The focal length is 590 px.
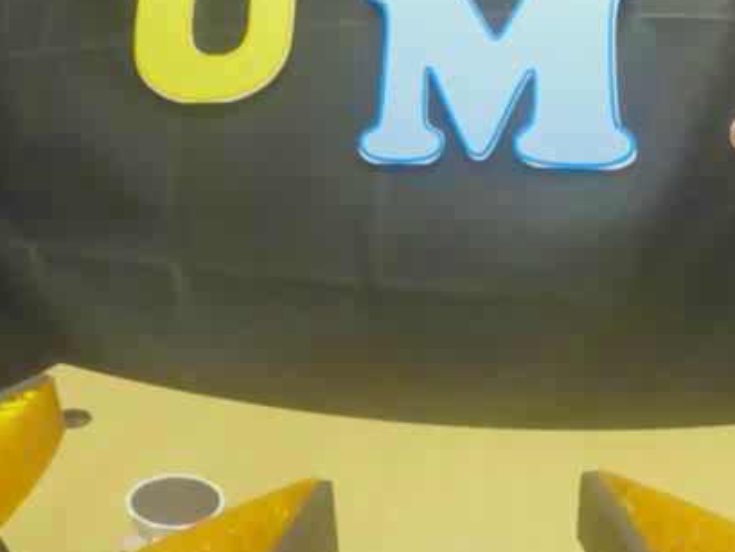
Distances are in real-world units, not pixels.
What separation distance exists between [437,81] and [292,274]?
356mm

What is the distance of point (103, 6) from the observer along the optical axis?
80.1cm

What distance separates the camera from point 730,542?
9.5 centimetres

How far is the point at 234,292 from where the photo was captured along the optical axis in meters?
0.83

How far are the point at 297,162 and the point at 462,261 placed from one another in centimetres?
27.2

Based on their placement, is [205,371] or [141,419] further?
[205,371]

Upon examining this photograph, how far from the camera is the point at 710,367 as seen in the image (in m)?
0.66

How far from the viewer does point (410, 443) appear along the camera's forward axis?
65.6 centimetres

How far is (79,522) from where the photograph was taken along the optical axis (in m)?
0.47

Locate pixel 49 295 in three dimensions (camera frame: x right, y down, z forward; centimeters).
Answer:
(-57.7, 5.4, 92.8)

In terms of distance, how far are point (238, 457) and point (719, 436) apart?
0.57m

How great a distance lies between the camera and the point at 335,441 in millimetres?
660

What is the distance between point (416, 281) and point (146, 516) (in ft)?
1.58

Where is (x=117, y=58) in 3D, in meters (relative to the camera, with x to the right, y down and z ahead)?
(-0.420, -0.381, 0.813)

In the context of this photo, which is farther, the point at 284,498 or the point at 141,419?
the point at 141,419

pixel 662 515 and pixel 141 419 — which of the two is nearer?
pixel 662 515

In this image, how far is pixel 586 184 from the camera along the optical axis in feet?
2.15

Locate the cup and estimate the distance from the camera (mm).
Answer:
(175, 502), 412 mm
